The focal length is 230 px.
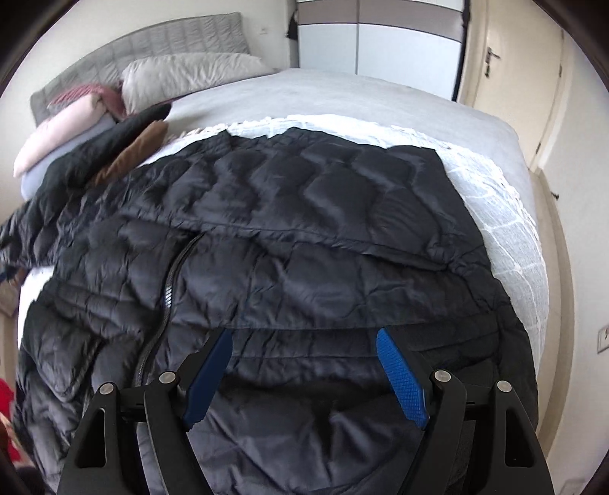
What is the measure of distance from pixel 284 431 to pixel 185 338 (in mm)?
110

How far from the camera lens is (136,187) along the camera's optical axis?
1.032 ft

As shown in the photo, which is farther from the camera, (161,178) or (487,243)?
(161,178)

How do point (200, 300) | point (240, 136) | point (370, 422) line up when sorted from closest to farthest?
point (370, 422) → point (200, 300) → point (240, 136)

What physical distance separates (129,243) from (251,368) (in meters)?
0.217

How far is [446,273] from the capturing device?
0.611 ft

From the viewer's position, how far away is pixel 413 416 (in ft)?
0.201

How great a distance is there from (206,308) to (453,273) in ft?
0.724

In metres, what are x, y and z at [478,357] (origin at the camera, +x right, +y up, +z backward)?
(0.126, -0.066, -0.127)

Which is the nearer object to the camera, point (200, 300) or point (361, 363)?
point (361, 363)

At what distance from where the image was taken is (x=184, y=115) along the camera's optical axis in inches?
25.45

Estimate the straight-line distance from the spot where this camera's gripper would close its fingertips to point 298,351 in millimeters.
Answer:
38

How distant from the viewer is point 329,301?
0.179 m

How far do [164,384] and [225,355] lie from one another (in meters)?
0.037

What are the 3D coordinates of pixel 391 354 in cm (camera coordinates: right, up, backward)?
(3.8, -3.8, -9.2)

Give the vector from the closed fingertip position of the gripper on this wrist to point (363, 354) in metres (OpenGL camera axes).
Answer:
(0.040, -0.024, -0.022)

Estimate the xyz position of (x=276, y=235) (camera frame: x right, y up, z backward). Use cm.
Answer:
(-2.5, 2.7, -21.0)

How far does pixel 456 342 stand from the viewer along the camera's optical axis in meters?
0.139

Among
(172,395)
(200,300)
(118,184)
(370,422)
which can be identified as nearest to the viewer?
(172,395)

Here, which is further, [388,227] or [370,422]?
[388,227]

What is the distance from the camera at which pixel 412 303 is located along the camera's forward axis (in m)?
0.169

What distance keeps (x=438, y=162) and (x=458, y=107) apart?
86.0cm

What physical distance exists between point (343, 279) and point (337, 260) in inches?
0.70

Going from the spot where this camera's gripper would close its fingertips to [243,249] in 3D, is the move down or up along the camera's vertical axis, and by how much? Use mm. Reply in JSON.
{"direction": "up", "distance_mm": 52}

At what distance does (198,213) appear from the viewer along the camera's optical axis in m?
0.229

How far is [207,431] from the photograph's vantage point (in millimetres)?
108

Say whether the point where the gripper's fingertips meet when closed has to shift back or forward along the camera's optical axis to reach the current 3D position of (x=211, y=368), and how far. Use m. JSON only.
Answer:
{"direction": "back", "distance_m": 0.048}
